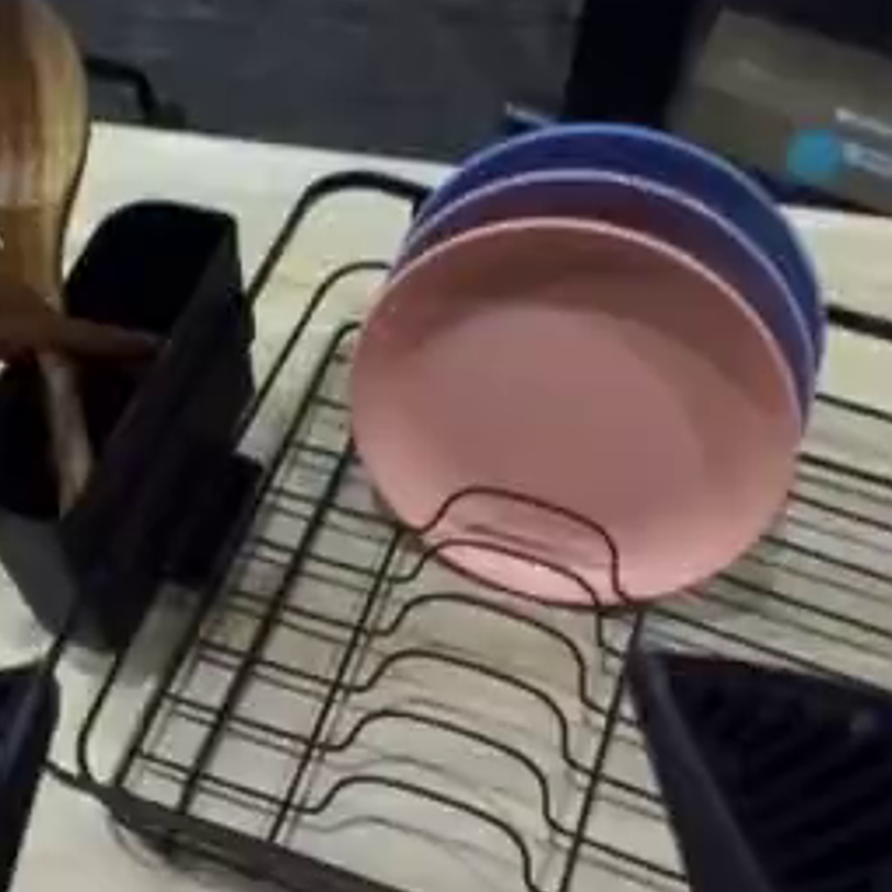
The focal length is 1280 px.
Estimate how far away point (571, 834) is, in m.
0.502
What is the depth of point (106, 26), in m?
2.121
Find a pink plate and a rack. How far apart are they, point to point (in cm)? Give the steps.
Pink plate: pixel (571, 383), depth ≈ 50.0 cm
Rack: pixel (386, 750), depth ≈ 51.9 cm
Offset across the image ≈ 16.3 cm
Depth offset = 51.9 - 50.0 = 1.9 cm
Distance = √(offset across the image² + depth offset²) = √(16.3² + 1.9²) = 16.4 cm
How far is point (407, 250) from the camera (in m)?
0.497
